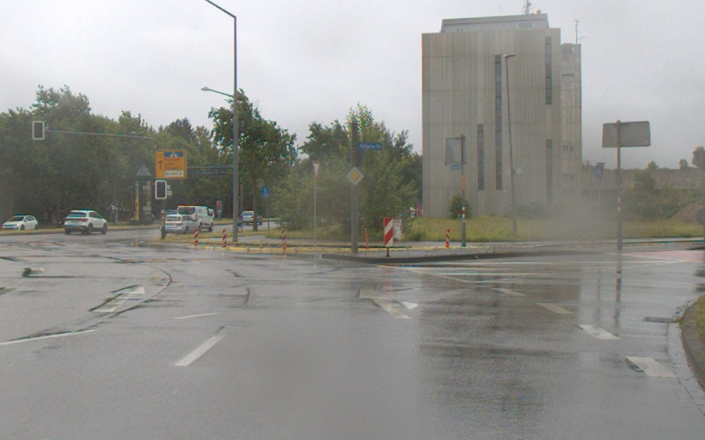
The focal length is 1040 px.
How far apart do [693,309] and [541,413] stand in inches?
300

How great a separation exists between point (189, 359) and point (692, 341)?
527 centimetres

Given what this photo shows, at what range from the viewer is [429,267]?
2531 cm

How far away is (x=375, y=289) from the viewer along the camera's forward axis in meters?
28.3

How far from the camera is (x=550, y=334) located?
11.8 m

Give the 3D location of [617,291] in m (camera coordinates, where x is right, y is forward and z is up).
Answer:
(9.07, 35.95, -2.30)

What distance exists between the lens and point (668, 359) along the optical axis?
33.7ft

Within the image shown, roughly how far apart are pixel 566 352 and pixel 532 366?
1.27m

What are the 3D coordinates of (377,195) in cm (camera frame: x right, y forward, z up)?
(121, 5070, 115)

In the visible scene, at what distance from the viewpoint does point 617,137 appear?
3607cm

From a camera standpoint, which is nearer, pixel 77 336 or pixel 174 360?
pixel 174 360

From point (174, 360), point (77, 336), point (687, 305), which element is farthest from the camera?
point (687, 305)

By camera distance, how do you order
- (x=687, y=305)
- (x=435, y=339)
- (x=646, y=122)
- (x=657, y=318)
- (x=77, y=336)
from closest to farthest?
1. (x=77, y=336)
2. (x=657, y=318)
3. (x=687, y=305)
4. (x=435, y=339)
5. (x=646, y=122)

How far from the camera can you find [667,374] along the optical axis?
9337 mm

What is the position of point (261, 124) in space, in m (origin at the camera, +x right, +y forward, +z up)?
(-6.99, 79.22, 6.96)

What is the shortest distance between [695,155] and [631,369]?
31.0 metres

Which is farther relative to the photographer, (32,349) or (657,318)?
(657,318)

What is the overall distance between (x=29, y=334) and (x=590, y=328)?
6.50m

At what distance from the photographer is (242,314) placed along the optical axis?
13242mm

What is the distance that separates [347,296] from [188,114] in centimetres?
2693

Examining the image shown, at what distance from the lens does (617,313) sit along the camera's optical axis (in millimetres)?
36063

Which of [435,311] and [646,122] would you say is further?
[646,122]

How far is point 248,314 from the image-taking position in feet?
44.7
